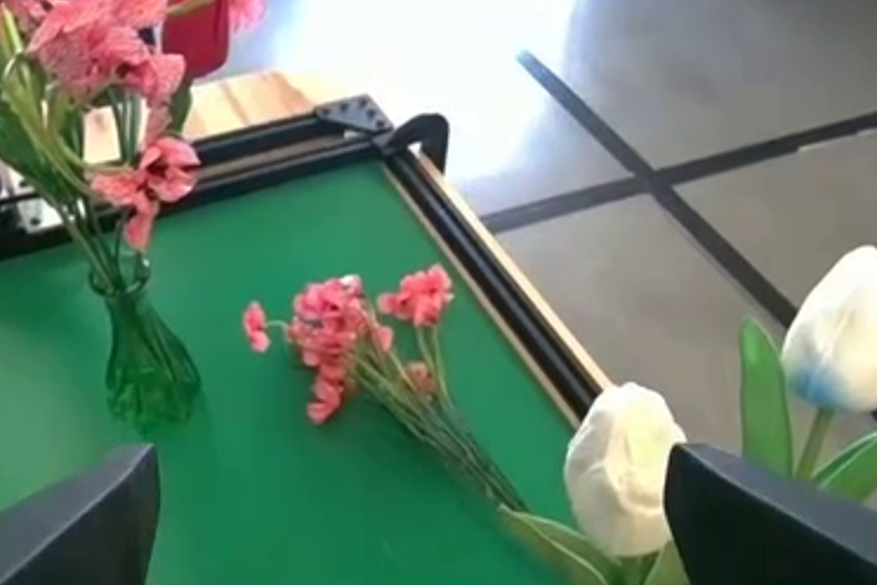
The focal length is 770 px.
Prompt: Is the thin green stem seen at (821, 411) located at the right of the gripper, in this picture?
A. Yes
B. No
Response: A

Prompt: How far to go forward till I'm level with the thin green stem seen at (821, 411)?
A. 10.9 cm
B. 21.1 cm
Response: A

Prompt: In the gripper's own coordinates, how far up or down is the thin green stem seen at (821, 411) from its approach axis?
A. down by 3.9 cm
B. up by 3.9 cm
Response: A

